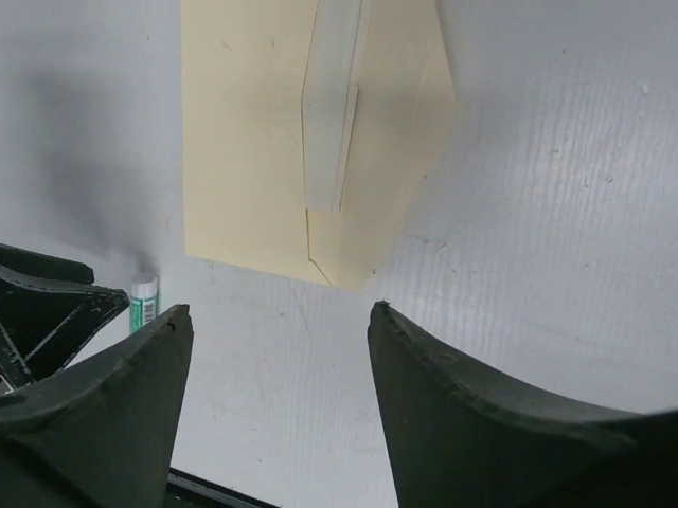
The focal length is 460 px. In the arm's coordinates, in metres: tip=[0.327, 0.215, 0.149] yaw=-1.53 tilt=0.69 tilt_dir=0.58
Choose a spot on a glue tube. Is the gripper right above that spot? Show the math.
Glue tube: at (143, 291)
Spot straight below the gripper: (371, 225)
Offset right in the picture ≈ -0.167 m
Offset up in the picture ≈ -0.064 m
Picture right, in the arm's axes = (cos(yaw), sin(yaw)) = (cos(-1.53), sin(-1.53)) = (0.041, -0.999)
Picture up, in the arm's axes = (-sin(yaw), cos(yaw)) = (0.999, 0.041)
Move = offset right × picture right + offset up × picture up = -0.167 × (0.041, -0.999) + (-0.064) × (0.999, 0.041) = (-0.071, 0.164) m
Target = tip + move = (0.327, 0.215) + (-0.071, 0.164) = (0.256, 0.379) m
Distance to move = √((-0.071)² + 0.164²) = 0.179 m
Lined up (within 0.02 m)? 0.179 ≥ 0.02, so no
